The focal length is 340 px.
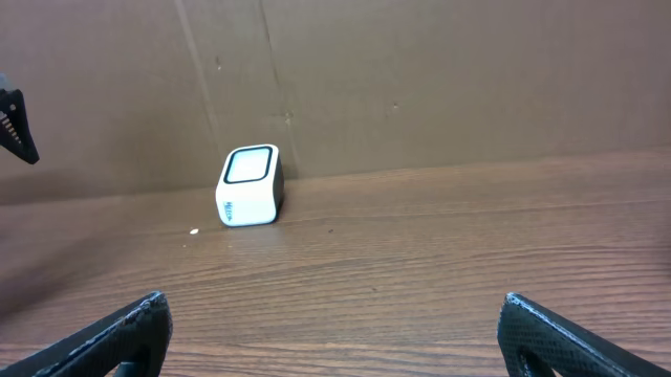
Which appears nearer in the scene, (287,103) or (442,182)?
(442,182)

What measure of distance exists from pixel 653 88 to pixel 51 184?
3.796 feet

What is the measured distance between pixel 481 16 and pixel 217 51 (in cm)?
42.9

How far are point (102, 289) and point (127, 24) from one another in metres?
0.440

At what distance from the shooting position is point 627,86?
524mm

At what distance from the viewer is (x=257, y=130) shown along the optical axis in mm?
634

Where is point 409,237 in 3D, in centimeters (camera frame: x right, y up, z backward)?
(9.8, -6.4, -43.4)

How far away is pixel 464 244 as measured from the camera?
40.4cm

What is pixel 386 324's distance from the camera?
0.317m

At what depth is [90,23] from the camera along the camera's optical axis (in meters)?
0.586

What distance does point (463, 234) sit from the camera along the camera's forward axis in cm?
42.4

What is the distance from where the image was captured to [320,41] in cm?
55.2

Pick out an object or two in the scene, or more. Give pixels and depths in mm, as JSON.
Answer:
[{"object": "cardboard wall", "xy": [419, 73], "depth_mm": 555}]

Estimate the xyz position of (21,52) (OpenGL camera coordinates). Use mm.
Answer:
(-577, 249, -626)

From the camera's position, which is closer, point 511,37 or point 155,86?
point 511,37

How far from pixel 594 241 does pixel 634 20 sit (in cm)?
35.3

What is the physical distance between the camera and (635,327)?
0.902 ft

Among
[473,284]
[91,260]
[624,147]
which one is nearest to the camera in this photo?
[473,284]
